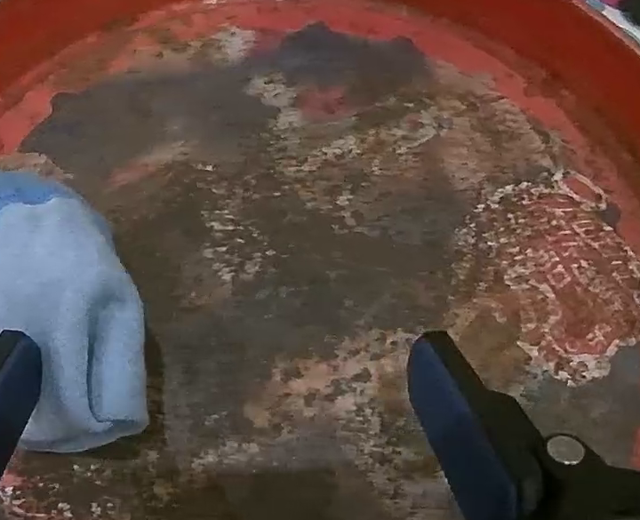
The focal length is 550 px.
How far are the spot at pixel (x=124, y=44) and the spot at pixel (x=184, y=188) from each other?
[A] 4 cm
[B] 8 cm
Answer: [B]
What depth would a depth sensor at the camera report for the spot at pixel (x=458, y=27)?
[A] 6 cm
[B] 12 cm
[C] 3 cm
[D] 23 cm
Answer: [D]
What's the range from the camera to the spot at pixel (x=461, y=207)?
[A] 35 cm
[B] 121 cm
[C] 19 cm
[D] 65 cm
Answer: [C]
Does the camera see the spot at pixel (x=20, y=354) at a greater distance than the spot at pixel (x=528, y=402)?
[A] No
[B] Yes
Answer: [A]
quick q: the spot at pixel (x=124, y=44) farther from cam than the spot at pixel (x=271, y=224)?
[A] No
[B] Yes
Answer: [B]
Roughly how far is the spot at pixel (x=458, y=27) from the spot at pixel (x=271, y=224) in the actual scene?
[A] 13 cm
[B] 42 cm
[C] 28 cm
[D] 19 cm
Answer: [A]
